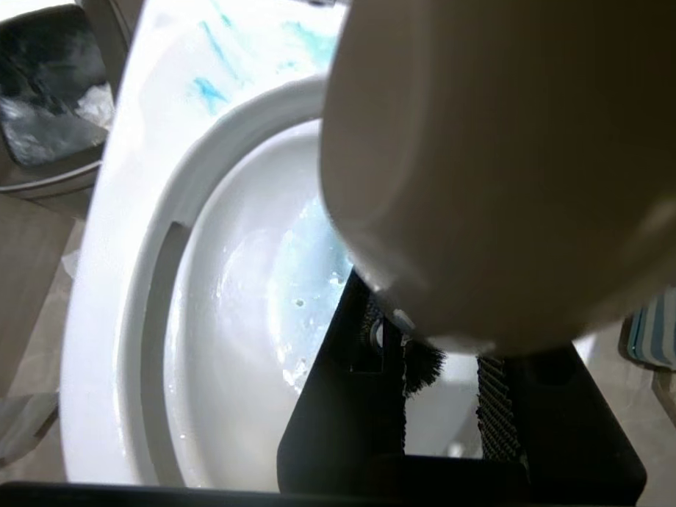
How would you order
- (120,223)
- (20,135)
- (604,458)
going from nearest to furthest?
(604,458), (120,223), (20,135)

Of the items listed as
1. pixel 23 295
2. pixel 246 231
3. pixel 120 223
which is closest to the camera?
pixel 120 223

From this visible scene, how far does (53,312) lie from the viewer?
31.57 inches

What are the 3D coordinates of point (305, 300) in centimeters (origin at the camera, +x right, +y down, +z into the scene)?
(-3.3, 4.8, 49.7)

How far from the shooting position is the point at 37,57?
581 millimetres

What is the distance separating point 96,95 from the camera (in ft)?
2.07

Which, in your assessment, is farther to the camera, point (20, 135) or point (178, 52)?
point (20, 135)

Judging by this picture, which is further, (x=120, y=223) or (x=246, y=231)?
(x=246, y=231)

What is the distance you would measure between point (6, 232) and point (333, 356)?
763 mm

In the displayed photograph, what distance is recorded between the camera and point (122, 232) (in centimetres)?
35.7

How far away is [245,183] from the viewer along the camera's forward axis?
16.89 inches

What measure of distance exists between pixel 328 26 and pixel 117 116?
171mm

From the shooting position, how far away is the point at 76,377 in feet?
1.12

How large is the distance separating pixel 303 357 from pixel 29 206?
503 millimetres

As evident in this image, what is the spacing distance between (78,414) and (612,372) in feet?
2.28

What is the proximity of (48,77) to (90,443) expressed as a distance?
46.6 cm

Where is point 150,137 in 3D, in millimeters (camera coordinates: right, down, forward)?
(-136, -85, 365)

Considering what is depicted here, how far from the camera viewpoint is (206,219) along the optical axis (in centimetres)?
41.8

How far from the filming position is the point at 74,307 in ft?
1.15

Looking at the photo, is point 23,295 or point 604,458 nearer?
point 604,458

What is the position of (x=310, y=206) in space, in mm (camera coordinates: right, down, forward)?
(-27, -47, 485)

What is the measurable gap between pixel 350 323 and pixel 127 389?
0.984 ft

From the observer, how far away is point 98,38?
20.66 inches
